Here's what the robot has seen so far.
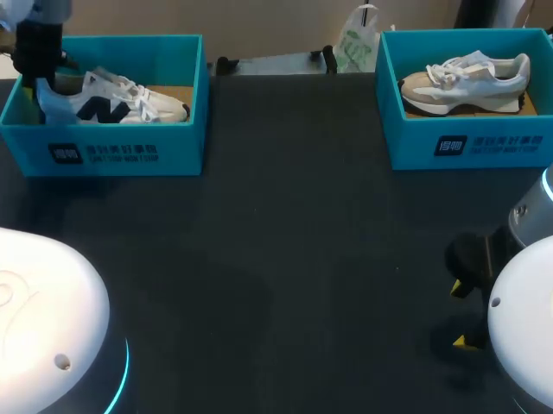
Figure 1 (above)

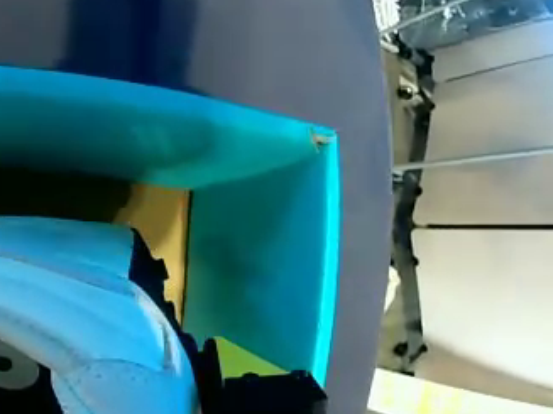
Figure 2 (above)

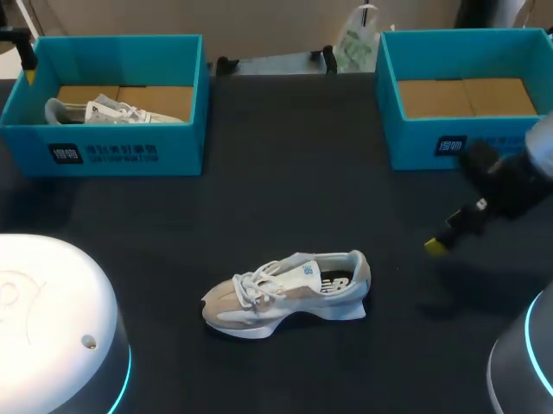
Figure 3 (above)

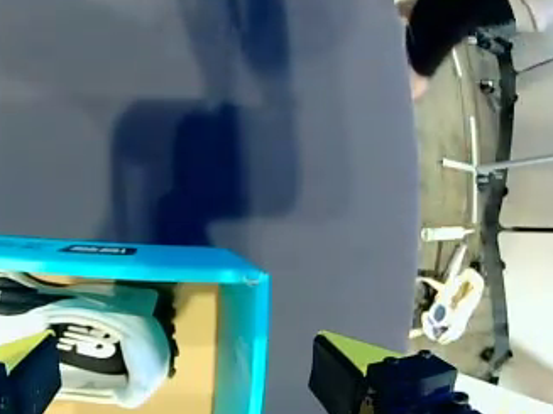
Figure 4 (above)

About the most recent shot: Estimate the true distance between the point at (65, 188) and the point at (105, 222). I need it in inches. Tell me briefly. 2.1 inches or so.
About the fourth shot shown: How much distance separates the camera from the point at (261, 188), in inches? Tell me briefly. Roughly 14.0 inches from the viewpoint.
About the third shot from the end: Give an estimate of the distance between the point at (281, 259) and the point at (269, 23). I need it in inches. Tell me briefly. Around 9.5 inches.
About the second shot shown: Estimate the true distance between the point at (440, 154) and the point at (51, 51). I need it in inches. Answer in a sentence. The distance is about 65.9 inches.
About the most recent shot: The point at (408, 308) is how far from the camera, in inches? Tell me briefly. Looks like 16.1 inches.
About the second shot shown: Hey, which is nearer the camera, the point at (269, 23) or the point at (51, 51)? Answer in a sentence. The point at (51, 51) is closest.
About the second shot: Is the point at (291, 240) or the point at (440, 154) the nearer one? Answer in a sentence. That would be the point at (291, 240).
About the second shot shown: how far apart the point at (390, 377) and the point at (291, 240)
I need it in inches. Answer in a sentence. The distance is about 67.1 inches.
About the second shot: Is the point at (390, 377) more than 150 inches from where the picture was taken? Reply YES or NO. NO
